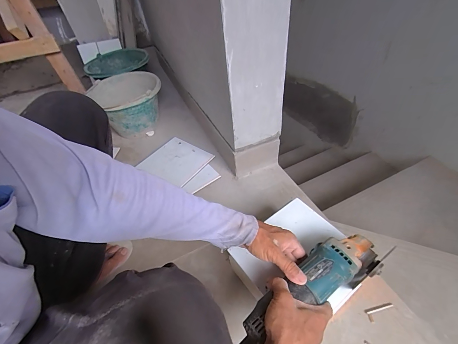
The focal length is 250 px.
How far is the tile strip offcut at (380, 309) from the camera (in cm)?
48.2
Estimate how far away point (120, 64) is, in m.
1.026
